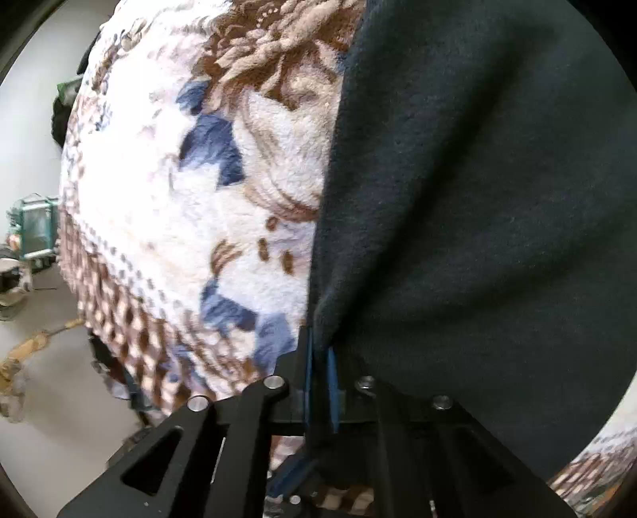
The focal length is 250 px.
depth reading for point (278, 385) (metres)	0.064
